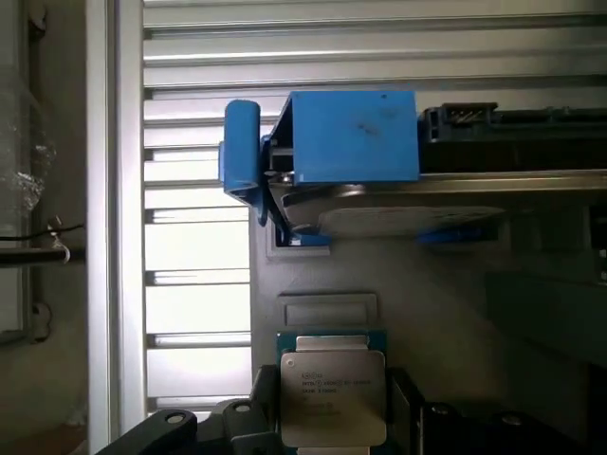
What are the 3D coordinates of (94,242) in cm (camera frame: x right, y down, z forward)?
(-12.8, 0.6, 22.7)

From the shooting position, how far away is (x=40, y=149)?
92.7 cm

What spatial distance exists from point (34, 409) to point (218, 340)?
1106 mm

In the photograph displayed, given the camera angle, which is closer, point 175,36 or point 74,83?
point 175,36

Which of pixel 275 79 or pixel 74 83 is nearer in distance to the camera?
pixel 275 79

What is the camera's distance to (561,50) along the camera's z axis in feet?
0.767

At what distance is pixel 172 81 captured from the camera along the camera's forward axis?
0.774ft

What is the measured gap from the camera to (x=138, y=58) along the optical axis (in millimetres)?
234

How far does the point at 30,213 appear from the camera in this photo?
36.72 inches

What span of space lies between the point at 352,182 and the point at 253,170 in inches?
0.76

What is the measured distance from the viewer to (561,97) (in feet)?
0.766

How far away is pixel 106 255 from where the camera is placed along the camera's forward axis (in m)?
0.228

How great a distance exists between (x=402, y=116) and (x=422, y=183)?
0.049 feet

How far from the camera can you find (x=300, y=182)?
0.074 meters

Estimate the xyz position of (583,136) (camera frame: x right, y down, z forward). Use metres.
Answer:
(0.060, -0.020, 0.079)

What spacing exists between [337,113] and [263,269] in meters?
0.155

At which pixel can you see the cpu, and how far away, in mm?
(331,395), 126 mm

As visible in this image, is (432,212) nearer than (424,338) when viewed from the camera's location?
Yes
